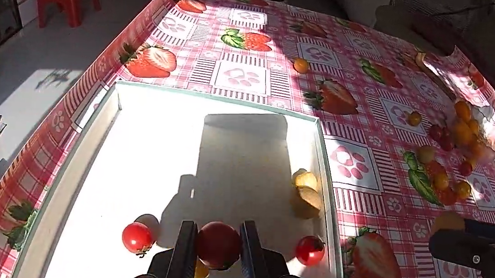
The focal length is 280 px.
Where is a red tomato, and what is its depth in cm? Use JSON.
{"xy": [218, 245], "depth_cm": 11.2}
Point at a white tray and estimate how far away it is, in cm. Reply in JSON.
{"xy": [320, 166], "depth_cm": 23.7}
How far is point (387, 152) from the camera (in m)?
0.297
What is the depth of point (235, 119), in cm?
27.9
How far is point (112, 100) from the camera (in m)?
0.261
